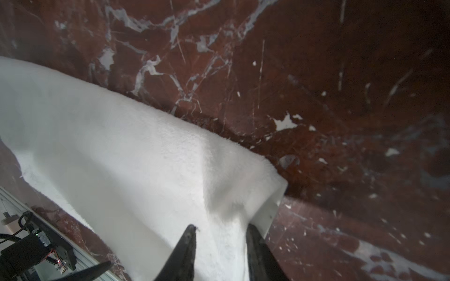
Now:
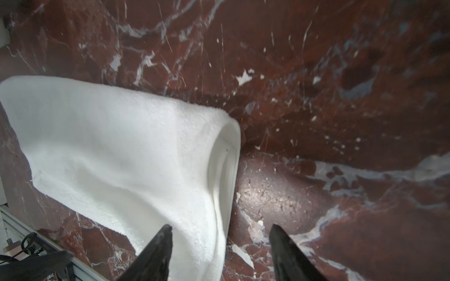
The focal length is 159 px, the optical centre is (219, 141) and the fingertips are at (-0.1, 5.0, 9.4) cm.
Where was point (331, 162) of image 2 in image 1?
[381, 247]
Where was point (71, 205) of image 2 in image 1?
[64, 208]
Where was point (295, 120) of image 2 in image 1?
[346, 191]
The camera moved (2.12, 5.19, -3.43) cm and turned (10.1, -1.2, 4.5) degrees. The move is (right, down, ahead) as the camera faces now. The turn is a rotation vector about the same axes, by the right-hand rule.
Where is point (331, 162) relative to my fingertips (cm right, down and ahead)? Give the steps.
Same point in image 1: (381, 247)
Lens distortion: small
With the camera's turn undone = (381, 247) rotated by (-10.1, 1.2, -4.5) degrees = (423, 280)
Shift in y = 280 - 162 = 118 px
Pixels from centre = 280 - 141 = 139 px
Depth = (focal length * move down - pixels from centre * move ahead) / shift = (159 * 5.19 - 139 * (-3.43)) / 118 = (825.21 - (-476.77)) / 118 = 1301.98 / 118 = 11.0 cm
Right of the camera = (x - centre x) * depth / focal length = (331 - 219) * 11.0 / 159 = 7.7 cm
Down from the camera = (y - centre y) * depth / focal length = (162 - 141) * 11.0 / 159 = 1.5 cm
From the fingertips = (right, down, depth) - fingertips = (7.7, 1.5, 11.0) - (-0.1, 5.0, 9.4) = (7.8, -3.5, 1.6) cm
Between the fingers? no
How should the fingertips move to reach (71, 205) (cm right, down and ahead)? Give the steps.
Same point in image 1: (64, 208)
Lens distortion: small
With the camera's turn undone = (64, 208) rotated by (-10.1, 1.2, -4.5) degrees = (62, 256)
Shift in y = 256 - 205 = 51 px
Pixels from centre = 256 - 141 = 115 px
Depth = (focal length * move down - pixels from centre * move ahead) / shift = (159 * 5.19 - 115 * (-3.43)) / 51 = (825.21 - (-394.45)) / 51 = 1219.66 / 51 = 23.9 cm
Right of the camera ~ -22.4 cm
Down from the camera ~ 9.1 cm
From the fingertips = (right, down, depth) - fingertips = (-22.4, 9.1, 23.9) - (-0.1, 5.0, 9.4) = (-22.3, 4.1, 14.5) cm
Between the fingers? no
